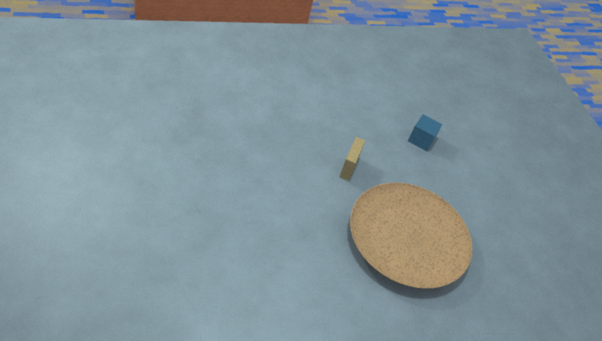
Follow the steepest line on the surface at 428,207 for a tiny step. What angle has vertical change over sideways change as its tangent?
25 degrees
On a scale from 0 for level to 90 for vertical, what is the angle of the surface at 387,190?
33 degrees
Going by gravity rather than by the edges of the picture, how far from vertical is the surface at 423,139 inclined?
0 degrees
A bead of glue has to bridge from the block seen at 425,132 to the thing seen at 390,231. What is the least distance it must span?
4.3 in
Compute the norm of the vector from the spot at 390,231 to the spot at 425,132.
8.2 in
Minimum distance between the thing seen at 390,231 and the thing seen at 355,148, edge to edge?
1.6 in
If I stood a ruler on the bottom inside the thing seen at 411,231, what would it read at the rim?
0.8 in
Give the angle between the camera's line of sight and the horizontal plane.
48 degrees
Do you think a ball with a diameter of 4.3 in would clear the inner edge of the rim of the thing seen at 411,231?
yes
